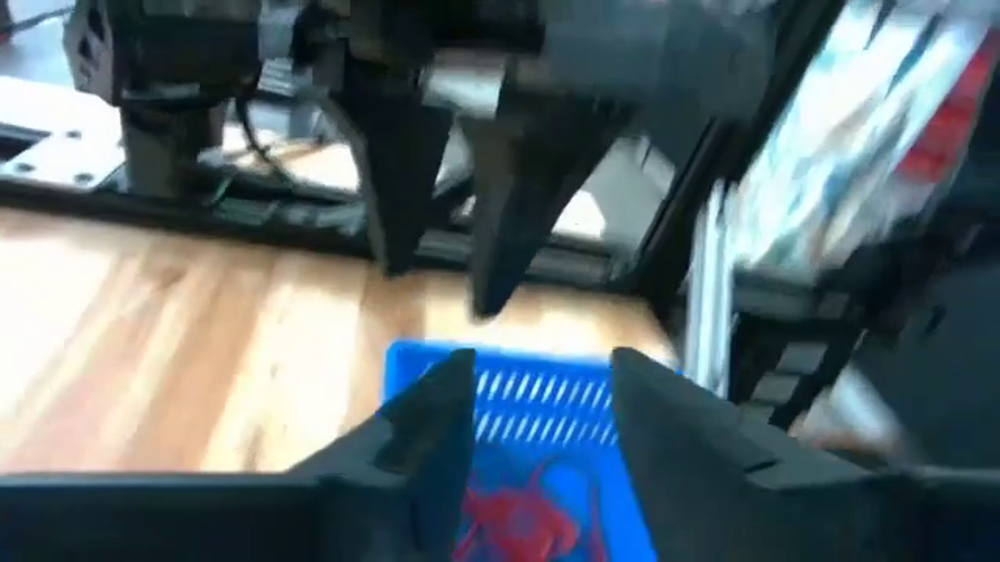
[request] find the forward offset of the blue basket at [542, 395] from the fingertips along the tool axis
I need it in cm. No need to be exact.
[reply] 13 cm.
